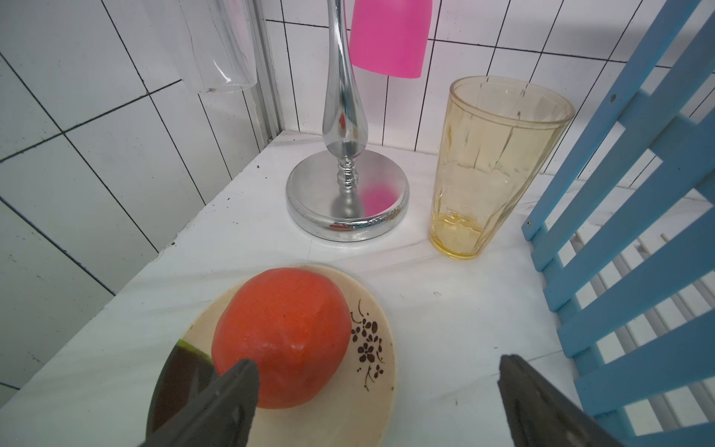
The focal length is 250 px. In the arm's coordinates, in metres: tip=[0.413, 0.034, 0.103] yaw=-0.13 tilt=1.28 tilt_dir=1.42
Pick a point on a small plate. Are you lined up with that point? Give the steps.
Small plate: at (343, 416)
Spot straight below the gripper: (357, 418)
Gap right in the picture ≈ -0.009 m
Gap up in the picture ≈ 0.001 m
Picture right, in the arm's axes = (cos(yaw), sin(yaw)) = (cos(-0.13), sin(-0.13)) = (0.992, -0.130)
Picture up, in the arm's axes = (-sin(yaw), cos(yaw)) = (0.130, 0.992)
Move = gap right × picture right + gap up × picture up = -0.009 × (0.992, -0.130) + 0.001 × (0.130, 0.992) = (-0.009, 0.002) m
Target = tip + move = (0.413, 0.034) + (-0.009, 0.002) = (0.404, 0.036) m
Length of the move = √((-0.009)² + 0.002²) = 0.009 m
Lined up (within 0.02 m)? 0.009 < 0.02, so yes
